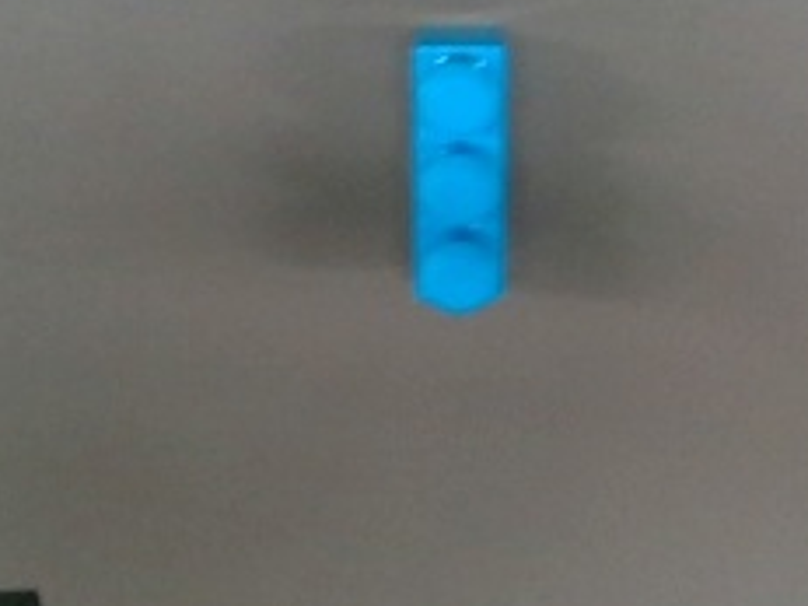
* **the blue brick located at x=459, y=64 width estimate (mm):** 32
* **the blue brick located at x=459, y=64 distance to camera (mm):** 463
